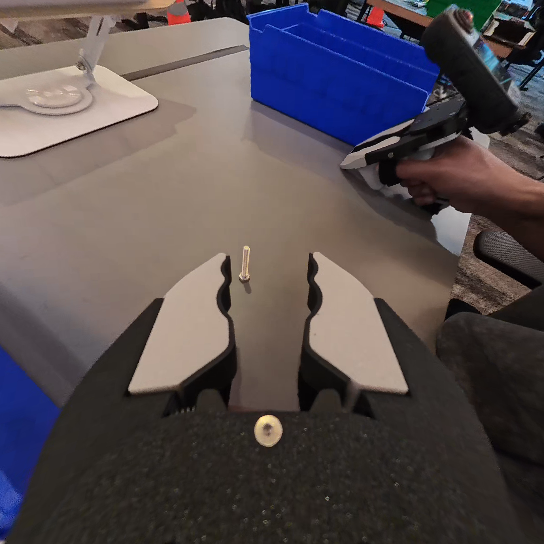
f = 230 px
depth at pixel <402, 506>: 4 cm
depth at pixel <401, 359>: 7 cm
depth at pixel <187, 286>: 10 cm
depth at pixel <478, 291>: 124 cm
